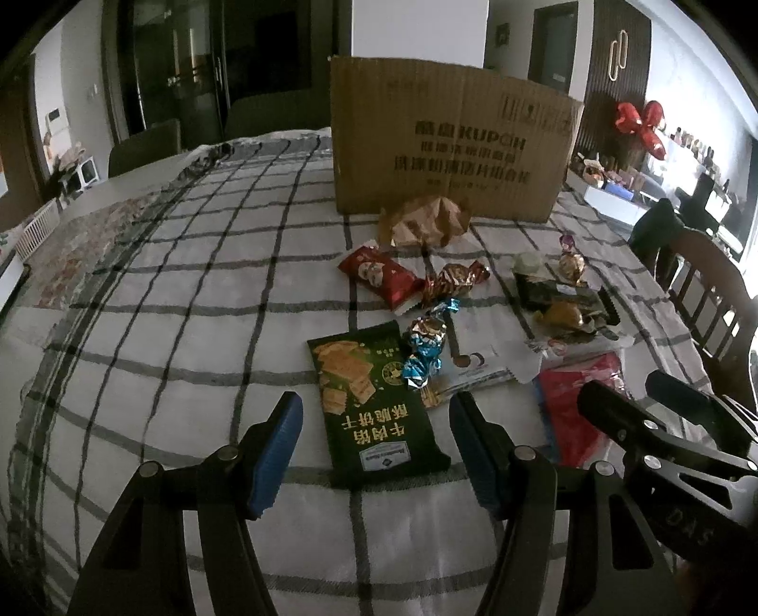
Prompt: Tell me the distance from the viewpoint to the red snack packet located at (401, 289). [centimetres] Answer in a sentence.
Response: Seen from the camera, the red snack packet located at (401, 289) lies at a depth of 17.3 centimeters.

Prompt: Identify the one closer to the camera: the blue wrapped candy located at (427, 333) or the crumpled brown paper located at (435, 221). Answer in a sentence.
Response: Between the blue wrapped candy located at (427, 333) and the crumpled brown paper located at (435, 221), the lens is nearest to the blue wrapped candy.

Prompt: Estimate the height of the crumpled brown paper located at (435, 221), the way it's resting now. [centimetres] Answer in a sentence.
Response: The crumpled brown paper located at (435, 221) stands 3.5 centimeters high.

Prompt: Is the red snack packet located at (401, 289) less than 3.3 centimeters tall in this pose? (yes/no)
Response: yes

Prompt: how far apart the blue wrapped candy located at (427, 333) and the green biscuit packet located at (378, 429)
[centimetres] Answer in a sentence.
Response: A straight line from the blue wrapped candy located at (427, 333) to the green biscuit packet located at (378, 429) would be 5.5 centimeters long.

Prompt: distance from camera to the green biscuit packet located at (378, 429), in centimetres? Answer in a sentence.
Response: The distance between the lens and the green biscuit packet located at (378, 429) is 12.0 centimeters.

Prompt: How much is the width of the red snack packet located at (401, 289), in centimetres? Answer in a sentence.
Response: The red snack packet located at (401, 289) has a width of 2.3 centimeters.

